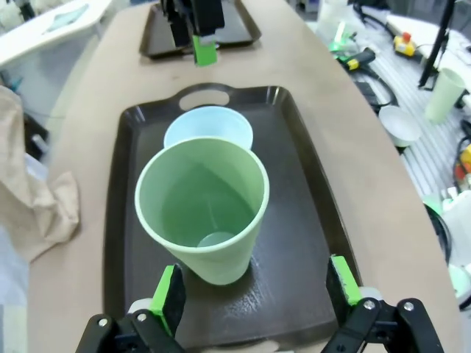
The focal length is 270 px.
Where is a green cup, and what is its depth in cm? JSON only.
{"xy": [202, 214], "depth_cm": 26.6}
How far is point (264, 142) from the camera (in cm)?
39.3
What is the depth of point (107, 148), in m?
0.393
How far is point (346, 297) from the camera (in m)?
0.103
